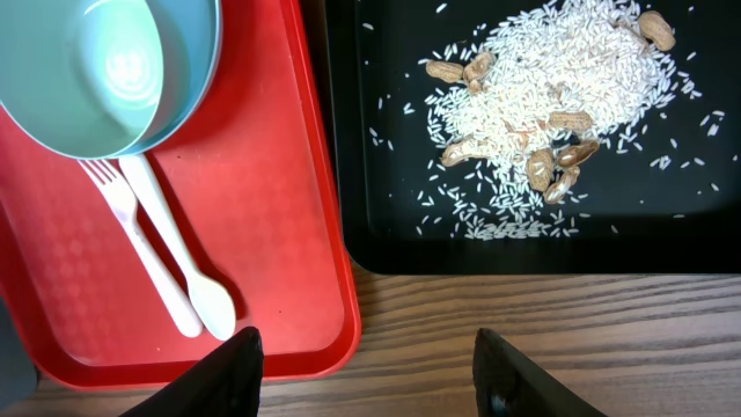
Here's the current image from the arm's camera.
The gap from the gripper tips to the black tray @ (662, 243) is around 232mm.
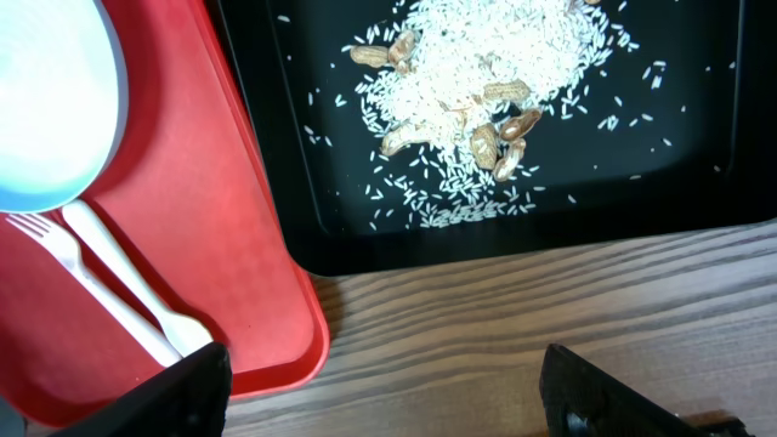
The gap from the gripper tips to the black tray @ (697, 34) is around 237mm.
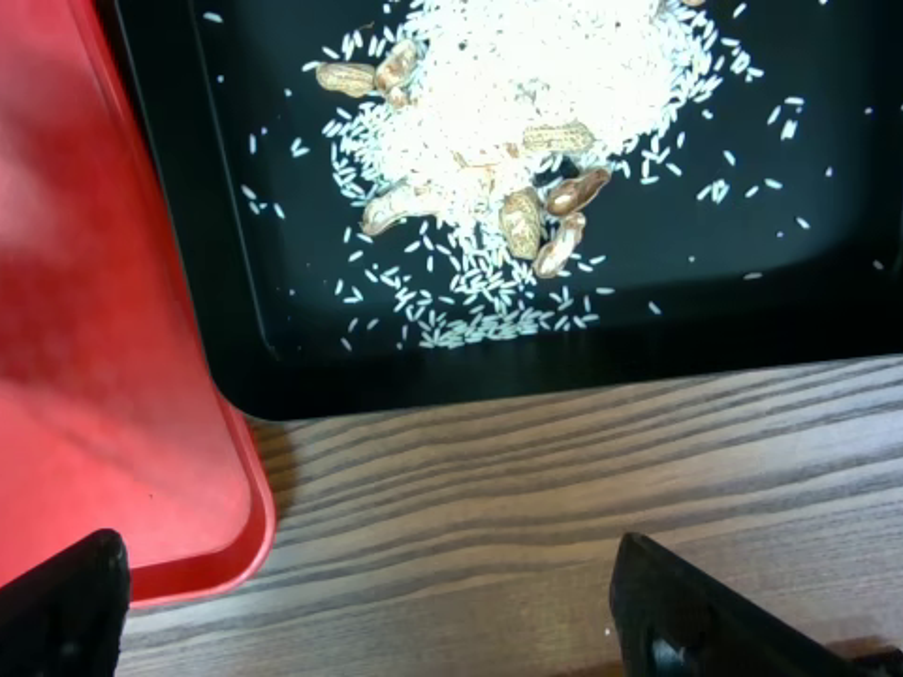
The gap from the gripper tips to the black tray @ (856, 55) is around 238mm.
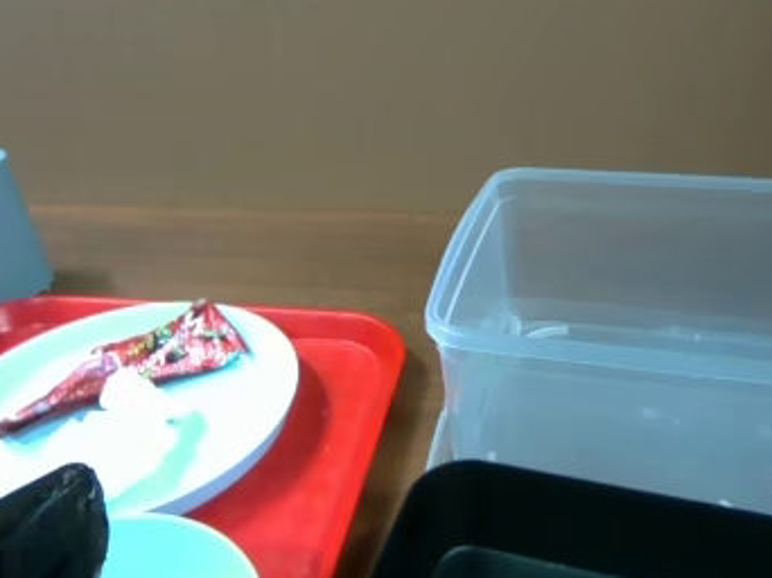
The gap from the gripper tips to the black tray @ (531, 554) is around 236mm.
